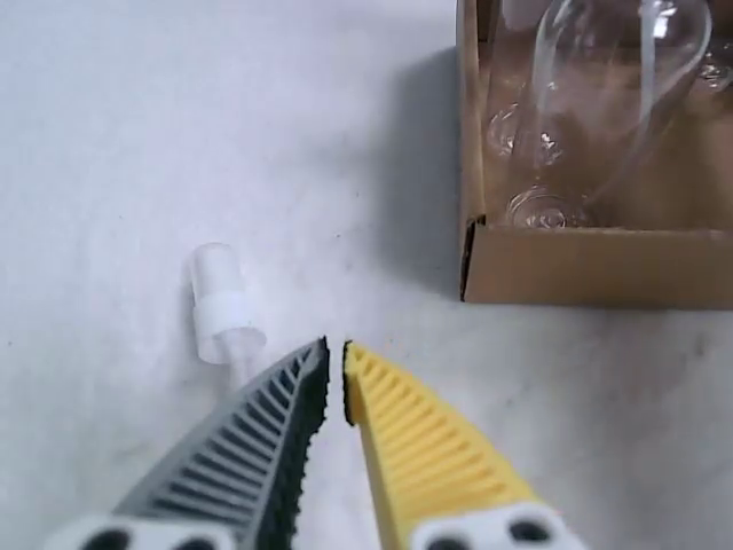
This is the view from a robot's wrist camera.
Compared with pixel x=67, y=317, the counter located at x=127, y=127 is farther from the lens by 5.1 cm.
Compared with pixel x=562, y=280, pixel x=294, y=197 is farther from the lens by 4.5 cm.
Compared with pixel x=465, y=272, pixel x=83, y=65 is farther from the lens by 9.8 cm.
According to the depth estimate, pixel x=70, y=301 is 19.7 cm from the camera.
